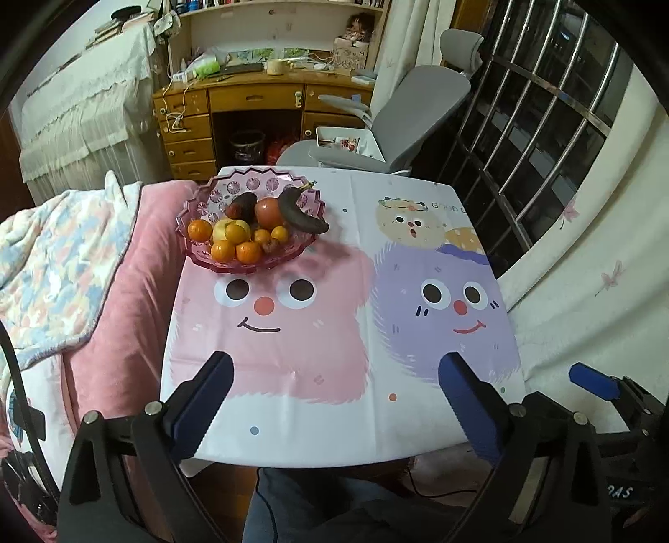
As for the spot at pixel [220, 384] and the spot at pixel [157, 422], the farther away is the spot at pixel [220, 384].
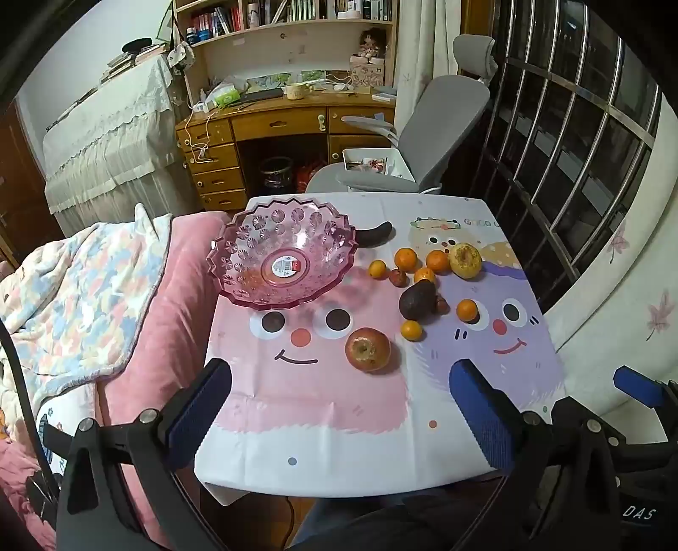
As for the spot at pixel [430, 410] and the spot at pixel [169, 263], the farther away is the spot at pixel [169, 263].
